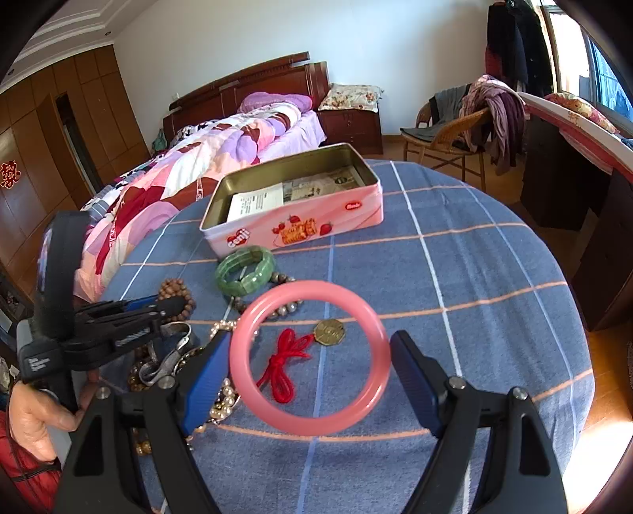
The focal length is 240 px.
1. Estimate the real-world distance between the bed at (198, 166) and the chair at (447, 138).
1055 mm
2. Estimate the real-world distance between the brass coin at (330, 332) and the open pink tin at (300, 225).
116 mm
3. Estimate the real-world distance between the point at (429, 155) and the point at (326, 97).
1152 mm
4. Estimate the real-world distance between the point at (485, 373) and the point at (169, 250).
382 mm
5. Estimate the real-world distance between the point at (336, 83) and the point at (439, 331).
2466 mm
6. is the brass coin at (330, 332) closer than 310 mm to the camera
Yes
